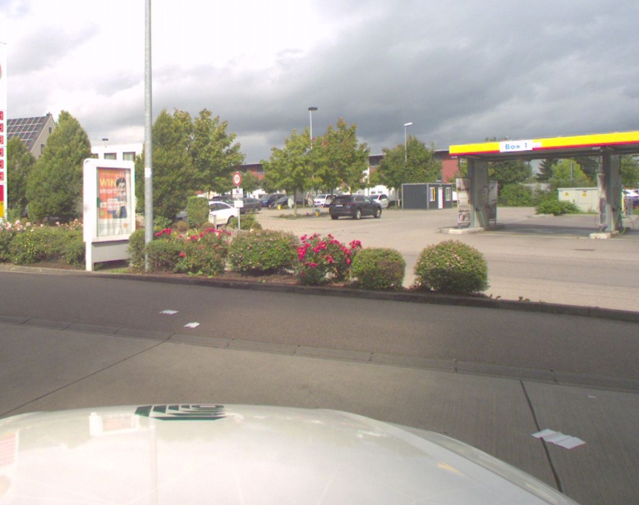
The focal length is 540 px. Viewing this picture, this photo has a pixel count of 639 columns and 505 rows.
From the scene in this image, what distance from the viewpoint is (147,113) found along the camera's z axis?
450 inches

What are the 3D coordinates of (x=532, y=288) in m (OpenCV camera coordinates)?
(3.73, 0.60, 11.66)

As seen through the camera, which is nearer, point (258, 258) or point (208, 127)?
point (258, 258)

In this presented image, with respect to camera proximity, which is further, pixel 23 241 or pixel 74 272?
pixel 23 241

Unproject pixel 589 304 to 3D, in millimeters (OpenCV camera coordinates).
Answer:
(3316, 619, 8333)

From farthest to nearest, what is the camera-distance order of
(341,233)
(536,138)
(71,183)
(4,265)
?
(71,183)
(341,233)
(536,138)
(4,265)

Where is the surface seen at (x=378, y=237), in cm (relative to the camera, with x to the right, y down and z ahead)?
(207, -61, 2278)

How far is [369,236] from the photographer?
23329mm

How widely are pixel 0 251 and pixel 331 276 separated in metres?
8.89

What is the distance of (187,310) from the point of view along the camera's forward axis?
775 cm

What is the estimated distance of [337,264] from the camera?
32.9 ft

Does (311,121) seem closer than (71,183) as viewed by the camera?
No

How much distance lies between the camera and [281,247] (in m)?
10.5

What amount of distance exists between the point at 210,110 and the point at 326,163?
12.4 meters

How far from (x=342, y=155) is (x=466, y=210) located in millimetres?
18058

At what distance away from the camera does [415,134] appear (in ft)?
190

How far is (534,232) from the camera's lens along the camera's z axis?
88.2 feet

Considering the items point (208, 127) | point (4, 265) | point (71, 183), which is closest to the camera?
point (4, 265)

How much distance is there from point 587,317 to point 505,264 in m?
7.33

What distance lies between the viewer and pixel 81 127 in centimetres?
3119

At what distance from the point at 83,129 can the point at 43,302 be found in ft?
86.2

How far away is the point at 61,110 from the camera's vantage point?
30748mm

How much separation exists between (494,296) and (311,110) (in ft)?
110
